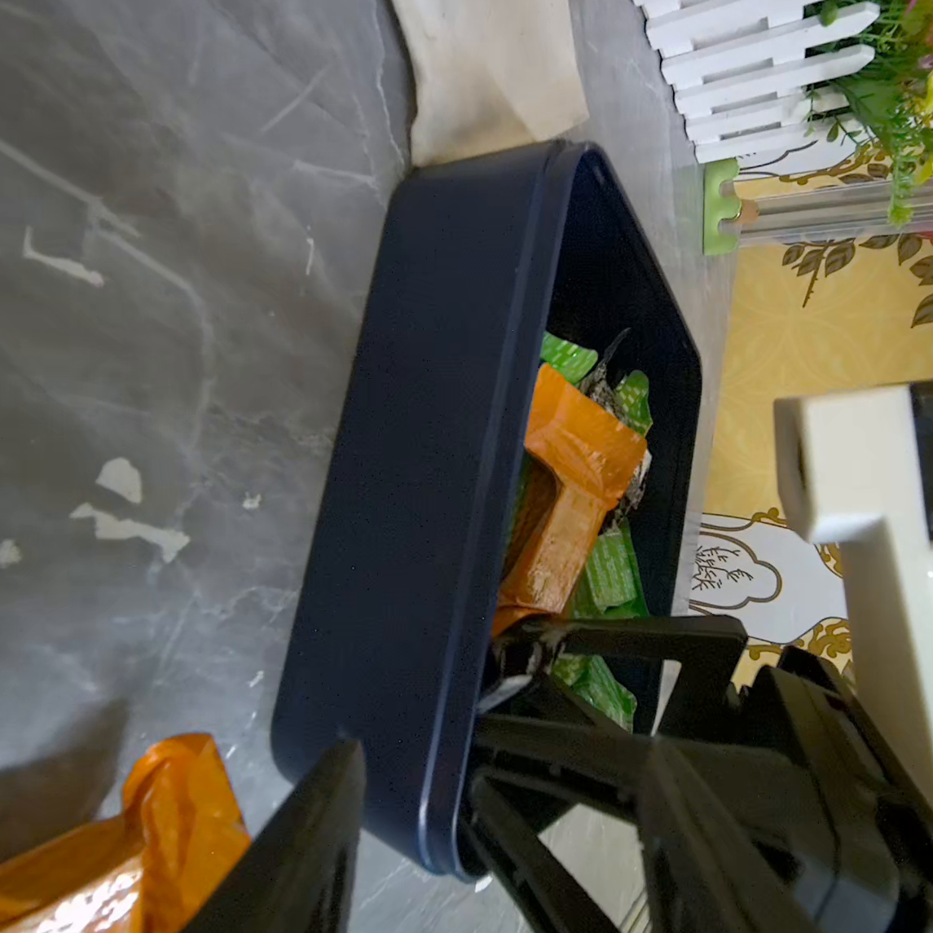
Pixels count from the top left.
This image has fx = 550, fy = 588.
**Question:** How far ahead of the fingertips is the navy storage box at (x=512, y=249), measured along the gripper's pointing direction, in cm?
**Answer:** roughly 8.6 centimeters

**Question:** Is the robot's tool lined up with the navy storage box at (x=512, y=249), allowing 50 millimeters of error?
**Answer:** no

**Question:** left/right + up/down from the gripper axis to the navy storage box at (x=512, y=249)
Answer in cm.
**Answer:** 0.5 centimeters right, 7.1 centimeters up

